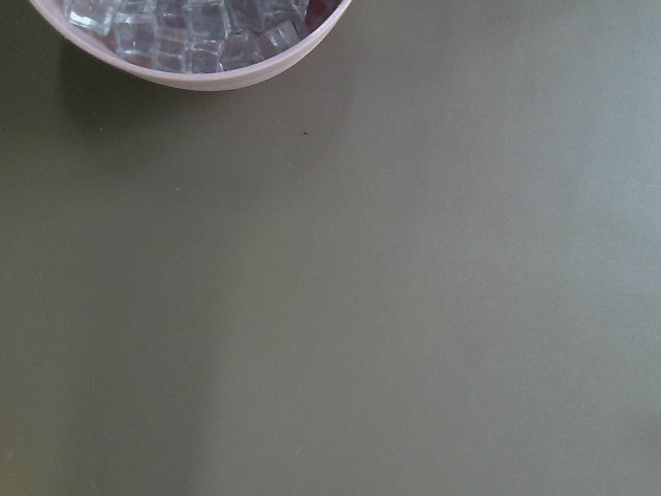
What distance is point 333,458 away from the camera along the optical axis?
34.2 cm

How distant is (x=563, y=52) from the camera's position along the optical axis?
35.5 cm

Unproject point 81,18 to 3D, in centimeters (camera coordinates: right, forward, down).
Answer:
(-14.0, 26.5, -12.7)

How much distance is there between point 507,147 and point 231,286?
0.738 ft

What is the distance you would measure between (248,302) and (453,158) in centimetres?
18.1

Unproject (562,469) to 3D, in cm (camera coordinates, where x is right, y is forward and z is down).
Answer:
(17.1, 35.2, 16.5)

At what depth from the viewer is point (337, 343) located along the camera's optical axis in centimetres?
34.3

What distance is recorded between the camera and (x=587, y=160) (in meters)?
0.355

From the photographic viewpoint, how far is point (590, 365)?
354 millimetres

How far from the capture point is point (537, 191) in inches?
13.88

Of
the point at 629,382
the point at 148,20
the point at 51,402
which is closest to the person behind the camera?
the point at 148,20

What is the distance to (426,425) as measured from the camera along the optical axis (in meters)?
0.346

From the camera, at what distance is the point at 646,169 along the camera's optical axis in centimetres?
35.8

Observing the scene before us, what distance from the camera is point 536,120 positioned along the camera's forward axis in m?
0.353

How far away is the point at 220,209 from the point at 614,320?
30.1 centimetres

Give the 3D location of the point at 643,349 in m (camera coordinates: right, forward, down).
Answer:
(0.234, 0.357, 0.078)

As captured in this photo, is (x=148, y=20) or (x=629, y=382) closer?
(x=148, y=20)

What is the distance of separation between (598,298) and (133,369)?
341 millimetres

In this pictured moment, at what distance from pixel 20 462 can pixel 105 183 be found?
202 mm

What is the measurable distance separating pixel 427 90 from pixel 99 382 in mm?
311

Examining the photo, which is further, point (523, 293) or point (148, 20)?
point (523, 293)

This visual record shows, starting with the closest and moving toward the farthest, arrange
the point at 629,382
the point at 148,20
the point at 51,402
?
1. the point at 148,20
2. the point at 51,402
3. the point at 629,382

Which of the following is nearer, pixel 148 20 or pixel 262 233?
pixel 148 20
